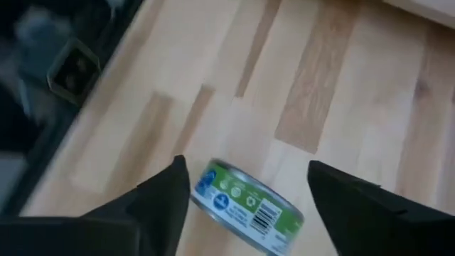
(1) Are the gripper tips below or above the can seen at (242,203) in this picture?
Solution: above
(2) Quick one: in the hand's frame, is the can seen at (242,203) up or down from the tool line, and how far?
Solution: down 27 mm
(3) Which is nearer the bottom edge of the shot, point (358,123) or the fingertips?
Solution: the fingertips
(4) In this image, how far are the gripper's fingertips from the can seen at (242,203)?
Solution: 29 mm
